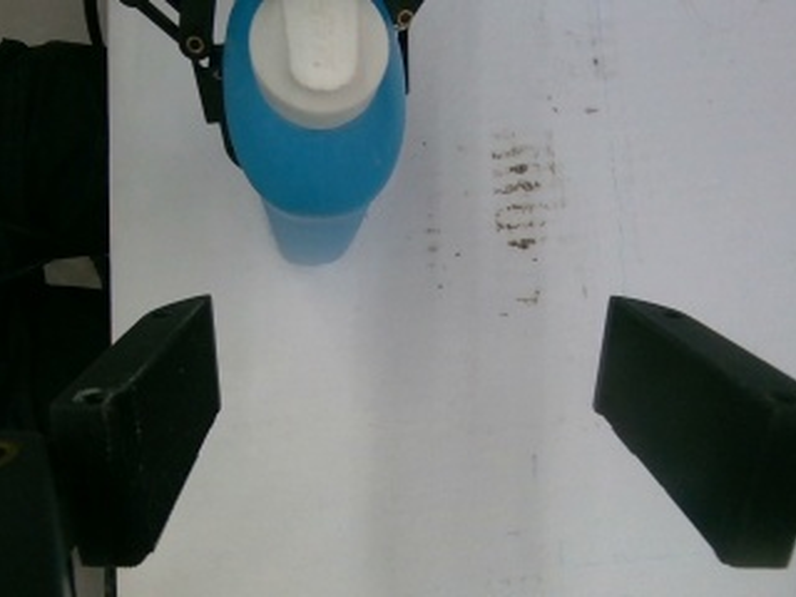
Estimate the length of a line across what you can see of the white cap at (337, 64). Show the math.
Actual span ≈ 3.1 cm
Endpoints: (254, 64), (384, 64)
Apparent span = 384 − 254 = 130 px
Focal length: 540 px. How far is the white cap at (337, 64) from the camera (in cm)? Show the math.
Depth = focal length × actual span / apparent span = 540 × 3.1 / 130 = 12.9 cm
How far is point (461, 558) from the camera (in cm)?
30.6
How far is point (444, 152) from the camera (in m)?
0.321
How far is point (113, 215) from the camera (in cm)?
30.6
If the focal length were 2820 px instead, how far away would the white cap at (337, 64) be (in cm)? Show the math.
Depth = focal length × actual span / apparent span = 2820 × 3.1 / 130 = 67.2 cm
